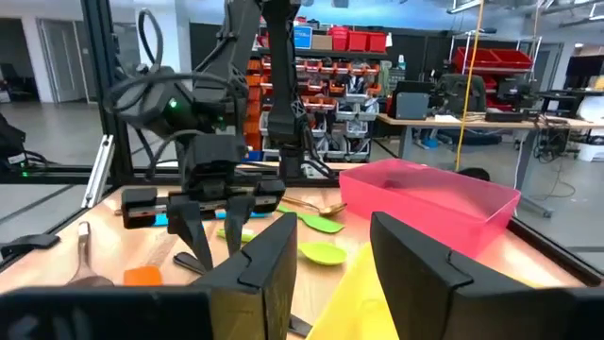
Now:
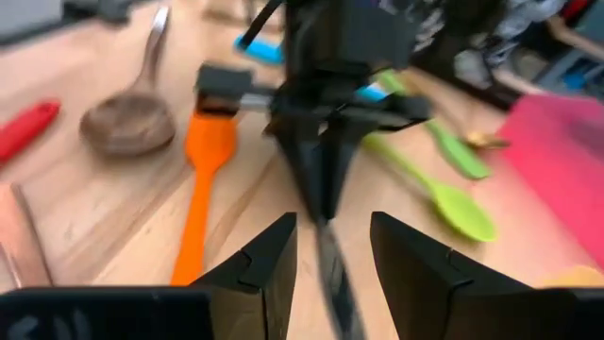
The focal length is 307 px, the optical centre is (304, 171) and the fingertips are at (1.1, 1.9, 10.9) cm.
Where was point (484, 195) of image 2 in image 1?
[341, 240]
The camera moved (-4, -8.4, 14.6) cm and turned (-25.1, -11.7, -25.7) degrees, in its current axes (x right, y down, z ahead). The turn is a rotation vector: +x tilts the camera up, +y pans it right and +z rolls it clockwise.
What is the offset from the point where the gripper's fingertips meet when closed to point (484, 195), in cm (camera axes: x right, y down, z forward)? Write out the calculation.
Same point in image 1: (341, 240)
Lens distortion: small
With the camera's turn undone = (341, 240) rotated by (25.1, 11.7, 25.7) degrees = (400, 132)
Parallax in x = 400 - 484 = -84 px
Pixels from centre = 400 - 304 = 96 px
Depth = (focal length * move right - pixels from centre * move ahead) / parallax = (307 * (-4) - 96 * 14.6) / (-84) = (-1228 - 1401.6) / (-84) = -2629.6 / (-84) = 31.3 cm
Right of the camera: about 18.6 cm
Down from the camera: about 2.5 cm
From the fingertips = (right, down, depth) - fingertips = (18.6, 2.5, 31.3) - (1.1, 1.9, 10.9) = (17.5, 0.6, 20.4) cm
Between the fingers? no
